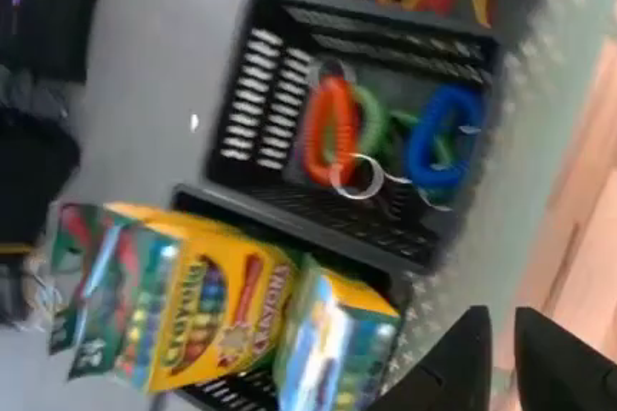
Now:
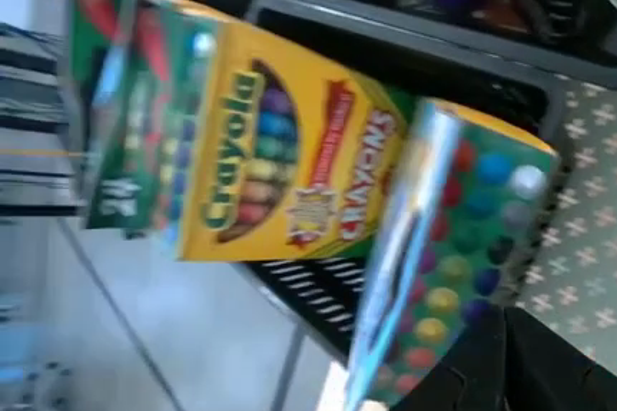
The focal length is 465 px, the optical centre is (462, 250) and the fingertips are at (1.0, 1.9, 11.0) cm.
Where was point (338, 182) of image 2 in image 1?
[252, 317]
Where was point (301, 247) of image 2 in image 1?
[226, 366]
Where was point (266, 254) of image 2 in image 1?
[202, 375]
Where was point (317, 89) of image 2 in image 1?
[238, 262]
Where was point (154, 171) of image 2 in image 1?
[121, 332]
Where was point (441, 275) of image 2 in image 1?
[343, 386]
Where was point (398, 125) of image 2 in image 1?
[292, 270]
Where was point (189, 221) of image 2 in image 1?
[154, 365]
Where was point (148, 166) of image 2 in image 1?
[115, 328]
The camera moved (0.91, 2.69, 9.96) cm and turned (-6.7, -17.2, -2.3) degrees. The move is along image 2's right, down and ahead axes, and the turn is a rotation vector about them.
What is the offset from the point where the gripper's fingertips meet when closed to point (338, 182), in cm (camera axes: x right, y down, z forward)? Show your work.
Match in image 1: (252, 317)
Lens distortion: small
Corrected for the turn = (252, 317) rotated by (6.7, 17.2, 2.3) degrees = (404, 254)
Parallax in y = 254 - 182 = 72 px
Pixels from centre = 254 - 250 = 4 px
Depth = (focal length * move down - pixels from centre * move ahead) / parallax = (465 * 2.69 - 4 * 9.96) / 72 = (1250.85 - 39.84) / 72 = 1211.01 / 72 = 16.8 cm
Right of the camera = (x - centre x) * depth / focal length = (338 - 462) * 16.8 / 465 = -4.5 cm
Down from the camera = (y - centre y) * depth / focal length = (182 - 250) * 16.8 / 465 = -2.5 cm
From the fingertips = (right, down, depth) - fingertips = (-4.5, -2.5, 16.8) - (1.0, 1.9, 11.0) = (-5.5, -4.4, 5.8) cm
Between the fingers? no
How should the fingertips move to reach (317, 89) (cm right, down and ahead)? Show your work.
Match in image 1: (238, 262)
Lens distortion: small
Corrected for the turn = (238, 262) rotated by (6.7, 17.2, 2.3) degrees = (393, 203)
Parallax in y = 203 - 89 = 114 px
Pixels from centre = 203 - 250 = -47 px
Depth = (focal length * move down - pixels from centre * move ahead) / parallax = (465 * 2.69 - (-47) * 9.96) / 114 = (1250.85 - (-468.12)) / 114 = 1718.97 / 114 = 15.1 cm
Right of the camera = (x - centre x) * depth / focal length = (317 - 462) * 15.1 / 465 = -4.7 cm
Down from the camera = (y - centre y) * depth / focal length = (89 - 250) * 15.1 / 465 = -5.2 cm
From the fingertips = (right, down, depth) - fingertips = (-4.7, -5.2, 15.1) - (1.0, 1.9, 11.0) = (-5.7, -7.1, 4.1) cm
Between the fingers? no
